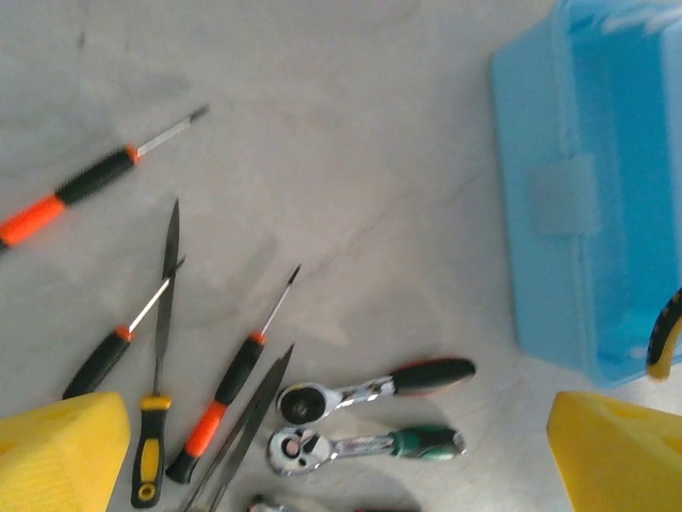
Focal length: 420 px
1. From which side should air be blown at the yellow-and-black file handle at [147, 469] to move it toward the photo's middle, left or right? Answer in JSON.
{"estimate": "left"}
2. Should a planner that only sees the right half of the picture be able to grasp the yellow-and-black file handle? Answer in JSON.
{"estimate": "no"}
